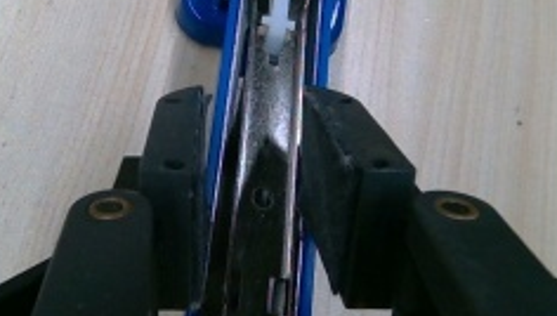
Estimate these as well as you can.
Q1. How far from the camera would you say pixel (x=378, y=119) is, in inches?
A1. approximately 6.2in

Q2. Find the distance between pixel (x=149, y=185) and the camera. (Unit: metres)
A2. approximately 0.077m

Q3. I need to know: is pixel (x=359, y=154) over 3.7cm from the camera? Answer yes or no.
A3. yes

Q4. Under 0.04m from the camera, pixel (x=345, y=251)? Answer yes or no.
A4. no

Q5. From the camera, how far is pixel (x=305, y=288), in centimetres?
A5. approximately 9.3cm

